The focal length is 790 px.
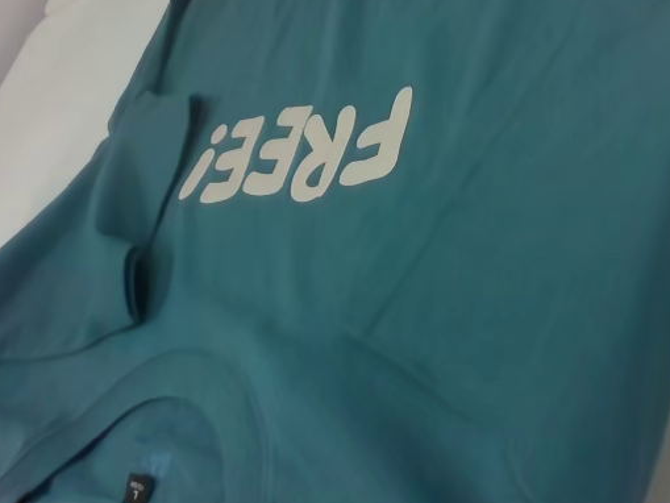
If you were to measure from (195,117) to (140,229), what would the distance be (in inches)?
3.17

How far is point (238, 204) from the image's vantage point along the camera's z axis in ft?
1.383

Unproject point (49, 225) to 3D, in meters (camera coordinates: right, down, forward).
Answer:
(-0.185, -0.017, 0.531)

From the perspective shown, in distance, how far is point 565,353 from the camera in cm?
23.8

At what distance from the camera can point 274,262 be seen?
37.5 cm

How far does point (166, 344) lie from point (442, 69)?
189 mm

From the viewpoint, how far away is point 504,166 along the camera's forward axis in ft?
0.964

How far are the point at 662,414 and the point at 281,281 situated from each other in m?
0.186

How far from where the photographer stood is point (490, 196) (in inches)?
11.50

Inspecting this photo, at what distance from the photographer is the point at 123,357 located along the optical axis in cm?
42.5

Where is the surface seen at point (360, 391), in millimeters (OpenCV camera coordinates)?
(9, 51, 289)

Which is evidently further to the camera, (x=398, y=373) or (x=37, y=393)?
(x=37, y=393)

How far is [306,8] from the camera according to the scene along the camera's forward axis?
0.474 meters

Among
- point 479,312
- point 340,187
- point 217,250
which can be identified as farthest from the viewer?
point 217,250

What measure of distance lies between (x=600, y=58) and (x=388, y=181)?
9.9 cm

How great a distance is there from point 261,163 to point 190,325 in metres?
0.093

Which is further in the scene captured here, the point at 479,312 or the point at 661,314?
the point at 479,312

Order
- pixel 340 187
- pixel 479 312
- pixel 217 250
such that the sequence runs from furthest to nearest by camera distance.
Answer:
pixel 217 250
pixel 340 187
pixel 479 312

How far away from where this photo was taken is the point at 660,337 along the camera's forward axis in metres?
0.227

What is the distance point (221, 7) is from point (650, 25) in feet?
1.173

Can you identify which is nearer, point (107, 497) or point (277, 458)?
point (277, 458)

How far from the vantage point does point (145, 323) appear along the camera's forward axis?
429 mm

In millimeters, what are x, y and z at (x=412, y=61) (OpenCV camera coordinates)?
(36, -88, 369)
